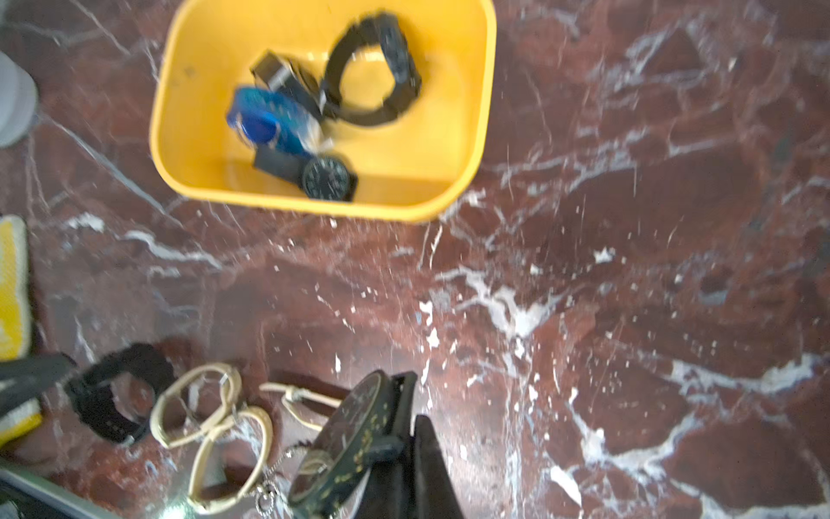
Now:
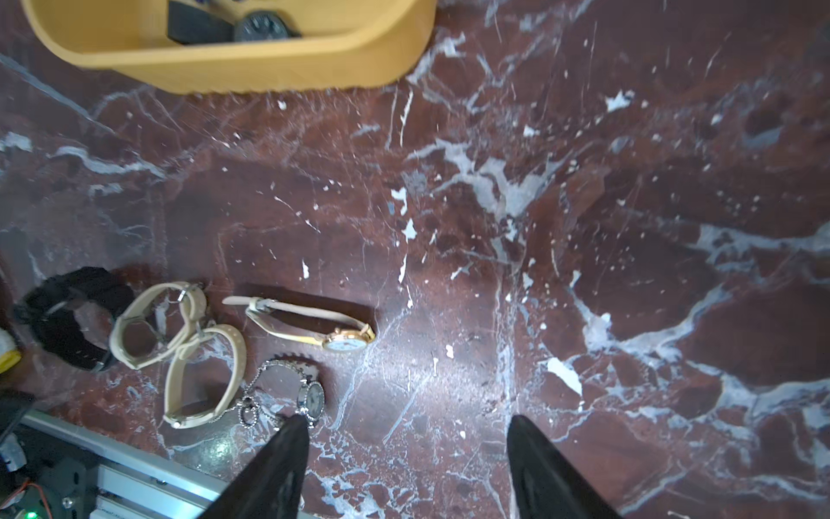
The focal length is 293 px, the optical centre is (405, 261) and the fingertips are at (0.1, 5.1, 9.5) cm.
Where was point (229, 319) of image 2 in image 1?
[260, 402]
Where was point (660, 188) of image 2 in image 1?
[639, 327]
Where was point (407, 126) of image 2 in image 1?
[436, 253]
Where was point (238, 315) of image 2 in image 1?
[269, 400]
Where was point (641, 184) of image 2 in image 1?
[624, 322]
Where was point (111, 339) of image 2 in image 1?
[152, 417]
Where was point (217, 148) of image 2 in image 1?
[272, 250]
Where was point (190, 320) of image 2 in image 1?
[227, 403]
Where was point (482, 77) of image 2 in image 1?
[497, 223]
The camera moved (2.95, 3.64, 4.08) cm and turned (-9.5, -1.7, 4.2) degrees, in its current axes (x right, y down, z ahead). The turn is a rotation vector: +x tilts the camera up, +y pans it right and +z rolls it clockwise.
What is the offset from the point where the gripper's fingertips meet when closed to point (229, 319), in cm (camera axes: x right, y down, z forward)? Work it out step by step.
Same point in image 1: (260, 402)
Lens distortion: small
Corrected for the turn = (260, 402) rotated by (9.5, 1.7, -4.2) degrees = (288, 354)
Parallax in x = 288 - 229 = 59 px
Pixels from centre = 288 - 405 = -117 px
Depth = (focal length * move right - pixels from centre * move ahead) / parallax = (293 * 2.95 - (-117) * 4.08) / 59 = (864.35 - (-477.36)) / 59 = 1341.71 / 59 = 22.7 cm
Right of the camera: about -13.6 cm
Down from the camera: about 4.2 cm
From the fingertips = (right, down, depth) - fingertips = (-13.6, 4.2, 22.7) - (0.1, 5.1, 9.5) = (-13.7, -0.9, 13.2) cm
Between the fingers? no
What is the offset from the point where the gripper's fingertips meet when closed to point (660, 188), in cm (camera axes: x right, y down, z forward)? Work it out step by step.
Same point in image 1: (639, 327)
Lens distortion: small, but non-square pixels can throw off triangulation
Depth: about 17.2 cm
Right of the camera: about 15.0 cm
Down from the camera: about -4.0 cm
From the fingertips = (right, down, depth) - fingertips = (15.0, -4.0, 17.2) - (0.1, 5.1, 9.5) = (14.9, -9.1, 7.7) cm
Between the fingers? no
